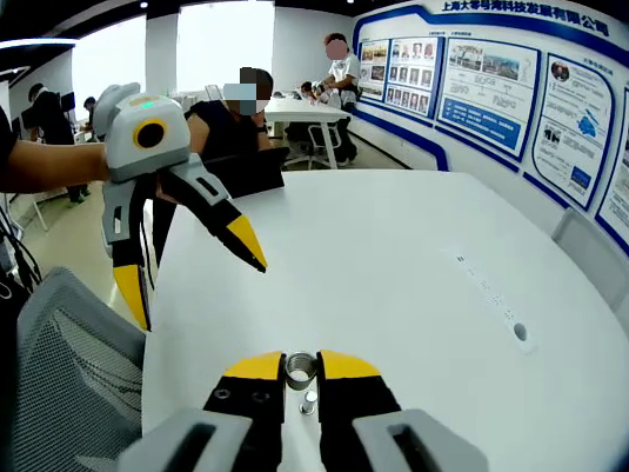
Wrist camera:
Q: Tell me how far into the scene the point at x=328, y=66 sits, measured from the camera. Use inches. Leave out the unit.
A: 149.7
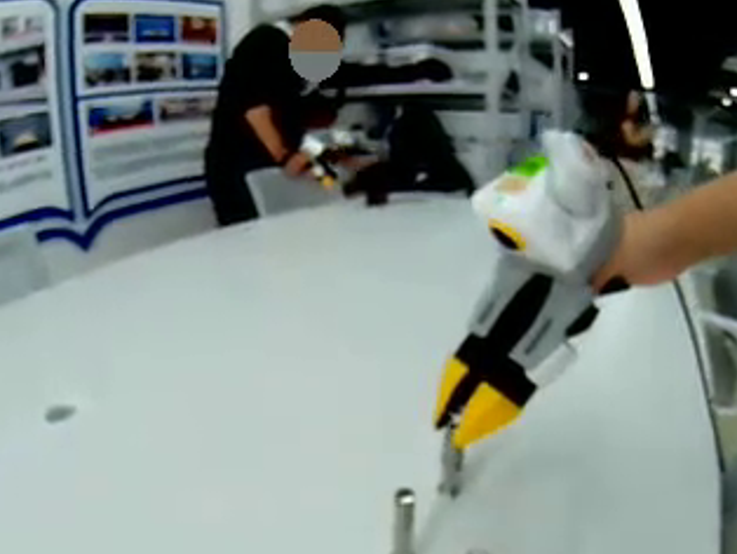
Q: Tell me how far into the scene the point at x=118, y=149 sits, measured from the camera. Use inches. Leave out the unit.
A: 85.5
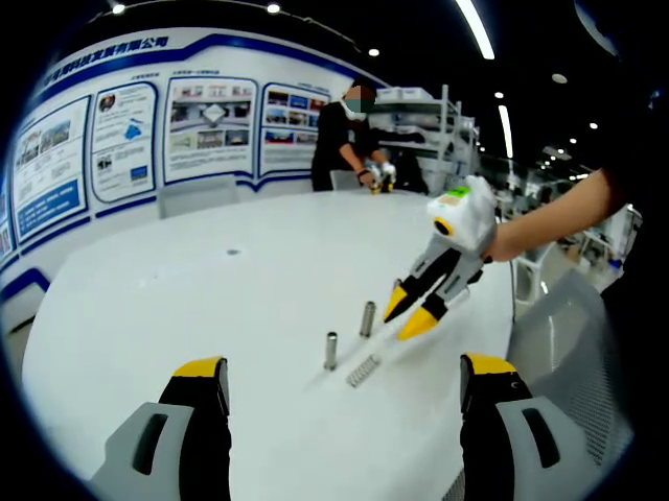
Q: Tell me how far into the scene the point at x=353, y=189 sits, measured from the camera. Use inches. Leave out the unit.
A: 63.8
